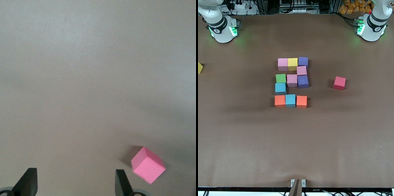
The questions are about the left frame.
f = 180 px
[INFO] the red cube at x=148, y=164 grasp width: 8.1 cm
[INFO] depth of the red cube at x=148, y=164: 47.3 cm
